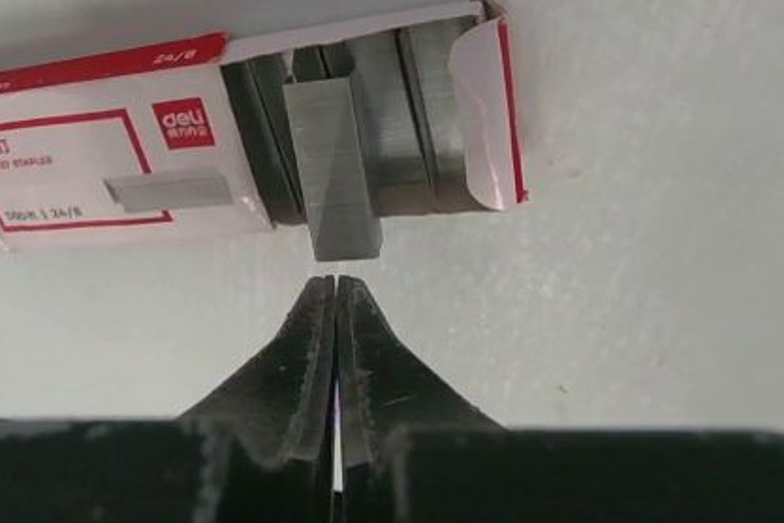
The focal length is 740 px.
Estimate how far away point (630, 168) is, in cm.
14.2
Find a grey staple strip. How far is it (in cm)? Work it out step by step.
Location: (339, 170)
Endpoints: (299, 177), (363, 165)
Apparent span = √((363 - 299)² + (177 - 165)²) = 65 px
Real span ≈ 1.3 cm
Depth = focal length × real span / apparent span = 740 × 1.3 / 65 = 14.8 cm
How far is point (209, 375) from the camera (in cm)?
20.6
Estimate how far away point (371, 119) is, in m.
0.138
